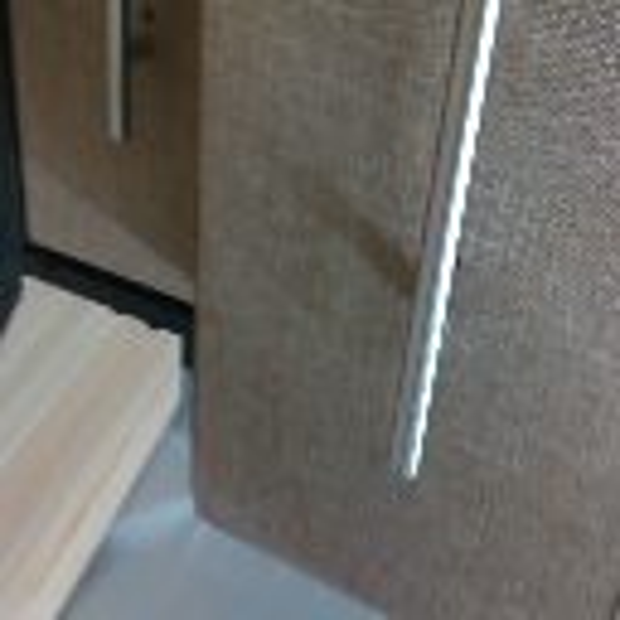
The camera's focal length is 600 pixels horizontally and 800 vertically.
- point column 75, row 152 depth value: 0.425 meters
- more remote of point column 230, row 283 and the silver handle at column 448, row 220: point column 230, row 283
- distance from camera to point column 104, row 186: 0.426 meters
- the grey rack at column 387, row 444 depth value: no grey rack visible
